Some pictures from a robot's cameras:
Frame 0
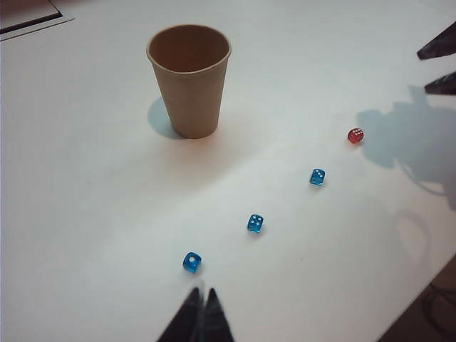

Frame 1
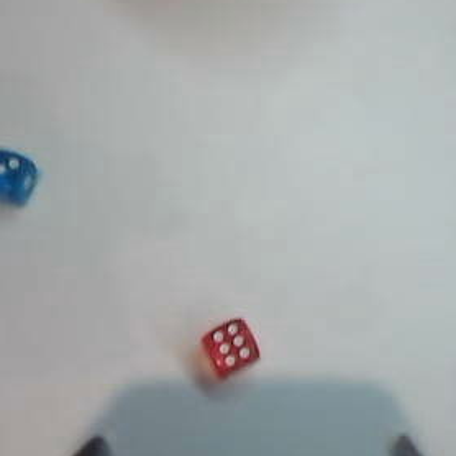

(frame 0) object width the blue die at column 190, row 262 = 1.4 cm.
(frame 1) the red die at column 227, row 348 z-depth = 18.5 cm.
